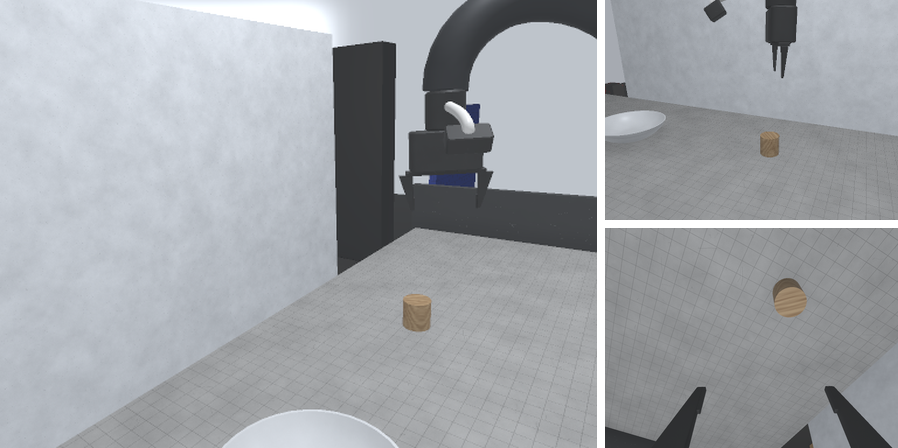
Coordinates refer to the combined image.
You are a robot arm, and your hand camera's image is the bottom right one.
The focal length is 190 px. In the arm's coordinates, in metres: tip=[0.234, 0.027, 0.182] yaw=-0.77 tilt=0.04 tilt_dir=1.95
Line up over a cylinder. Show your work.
Cylinder: at (789, 298)
Where the gripper would land: (762, 297)
Offset right in the image ≈ 0.036 m
Offset up in the image ≈ 0.016 m
Image right, in the arm's axes = (cos(yaw), sin(yaw)) = (cos(-0.77), sin(-0.77)) = (0.718, -0.696)
Image up, in the arm's axes = (-sin(yaw), cos(yaw)) = (0.696, 0.718)
Move = offset right × image right + offset up × image up = 0.036 × (0.718, -0.696) + 0.016 × (0.696, 0.718) = (0.037, -0.014) m
Target = tip + move = (0.234, 0.027) + (0.037, -0.014) = (0.271, 0.013) m
Distance to move = √(0.037² + (-0.014)²) = 0.040 m
Lined up before the move (within 0.02 m)? 0.040 ≥ 0.02, so no
